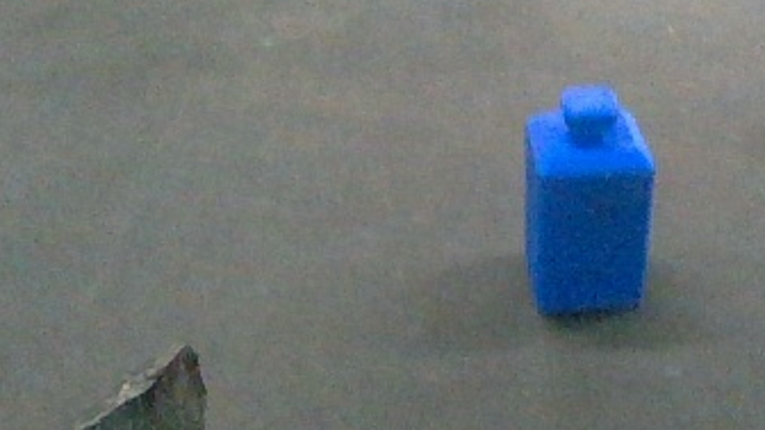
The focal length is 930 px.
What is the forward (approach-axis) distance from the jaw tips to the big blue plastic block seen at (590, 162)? Around 23.4 centimeters forward.
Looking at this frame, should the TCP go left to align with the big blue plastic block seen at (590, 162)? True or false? false
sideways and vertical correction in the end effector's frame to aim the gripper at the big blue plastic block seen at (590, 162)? Go 3.0 centimeters right and 10.7 centimeters down.
